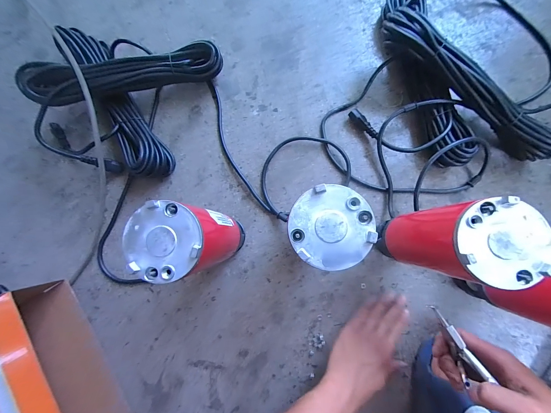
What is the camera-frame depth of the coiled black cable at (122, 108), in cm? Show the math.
Edges: (15, 72), (220, 72)
Real size parallel to the image plane: about 38.3 cm
Size in the image = 220 - 15 = 205 px
Focal length: about 240 px
Depth = focal length * real size / size in the image = 240 * 38.3 / 205 = 44.8 cm
